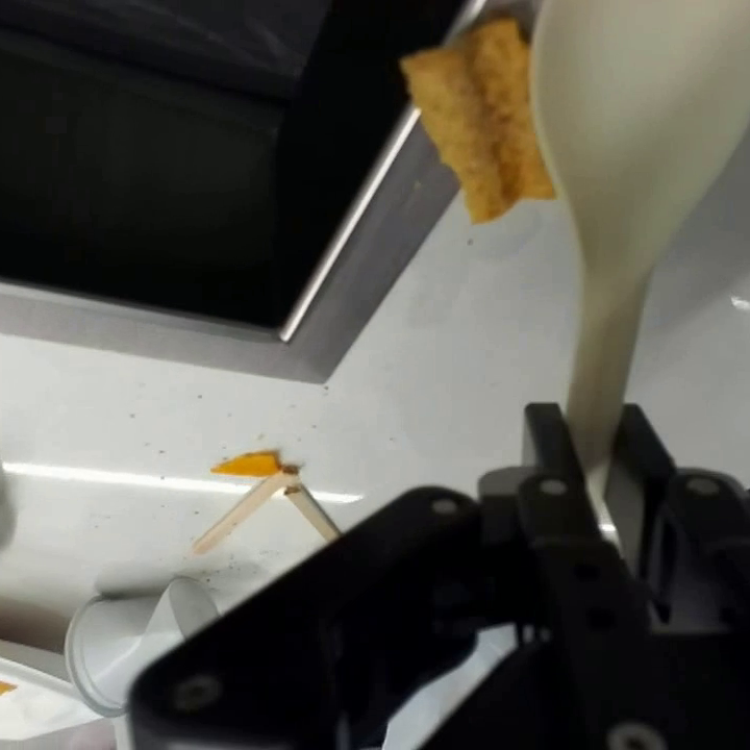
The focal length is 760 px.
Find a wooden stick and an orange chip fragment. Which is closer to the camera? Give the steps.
Wooden stick: pixel (280, 480), depth ≈ 25.7 cm
Orange chip fragment: pixel (465, 76), depth ≈ 13.2 cm
Comparison: 13.2 < 25.7
Closer: orange chip fragment
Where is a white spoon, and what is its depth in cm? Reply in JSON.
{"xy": [650, 66], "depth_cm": 12.5}
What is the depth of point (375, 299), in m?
0.184
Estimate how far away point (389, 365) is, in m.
0.209
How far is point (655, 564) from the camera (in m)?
0.135
